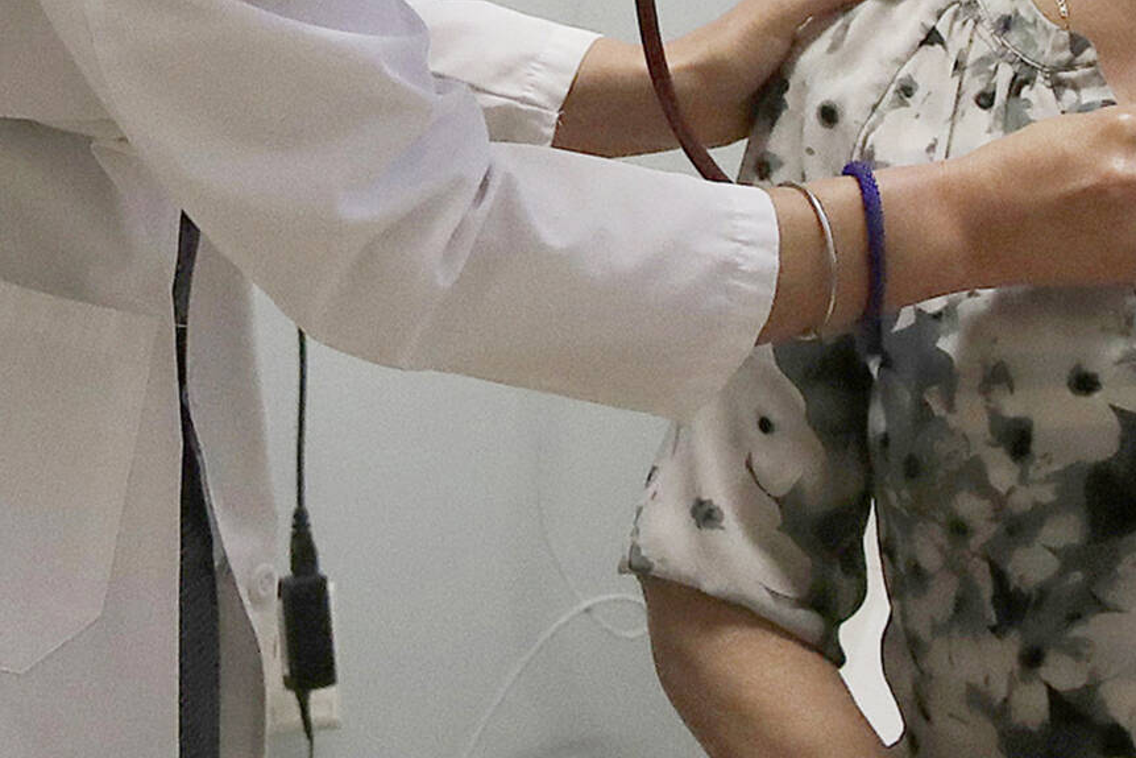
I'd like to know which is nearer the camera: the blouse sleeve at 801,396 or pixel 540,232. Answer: pixel 540,232
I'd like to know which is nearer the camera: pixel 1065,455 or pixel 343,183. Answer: pixel 343,183
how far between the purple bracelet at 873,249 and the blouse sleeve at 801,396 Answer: approximately 7 inches
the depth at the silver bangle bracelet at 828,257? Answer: approximately 41 inches
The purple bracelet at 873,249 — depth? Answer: approximately 41 inches
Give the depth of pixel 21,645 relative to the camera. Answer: approximately 40 inches
